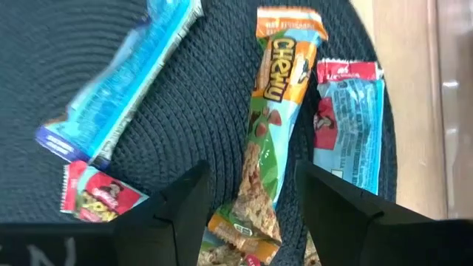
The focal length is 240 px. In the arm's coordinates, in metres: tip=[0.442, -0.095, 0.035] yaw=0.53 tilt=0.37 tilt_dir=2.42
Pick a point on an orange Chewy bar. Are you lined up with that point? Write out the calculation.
Orange Chewy bar: at (270, 140)
Spot straight below the gripper: (259, 168)
Offset right in the image ~ 0.005 m
Offset up in the image ~ 0.013 m
Image right, in the arm's axes = (cos(yaw), sin(yaw)) = (cos(0.53), sin(0.53)) = (0.863, 0.506)
Image up, in the arm's axes = (-sin(yaw), cos(yaw)) = (-0.506, 0.863)
Move = offset right * image right + offset up * image up = 0.005 * (0.863, 0.506) + 0.013 * (-0.506, 0.863) = (-0.002, 0.014) m
New position = tip + move = (0.442, -0.095) + (-0.002, 0.014) = (0.440, -0.081) m
Distance to move = sqrt((-0.002)**2 + 0.014**2) = 0.014 m
Lined up (within 0.02 m)? 0.014 < 0.02, so yes
